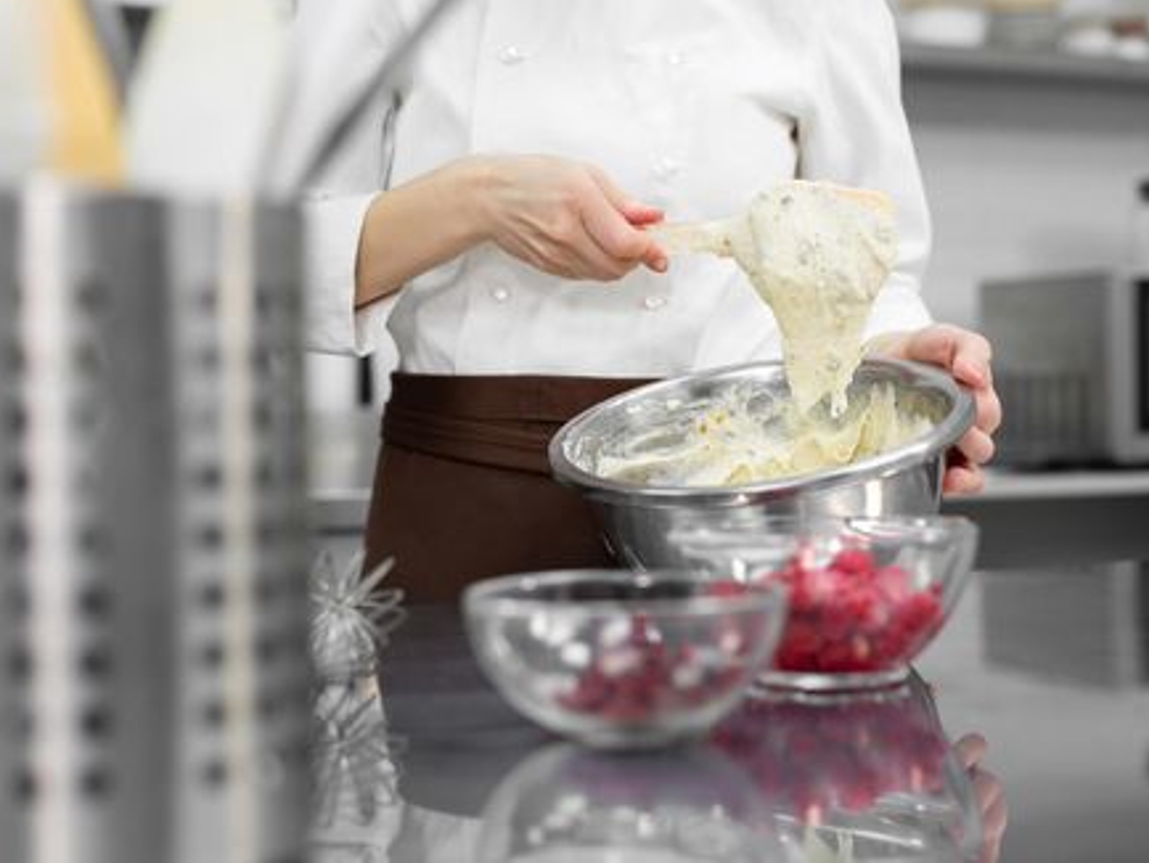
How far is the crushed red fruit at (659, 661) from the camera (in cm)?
68.3
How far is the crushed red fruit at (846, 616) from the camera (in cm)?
83.4
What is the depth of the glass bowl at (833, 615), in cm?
84.3
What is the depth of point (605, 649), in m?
0.69
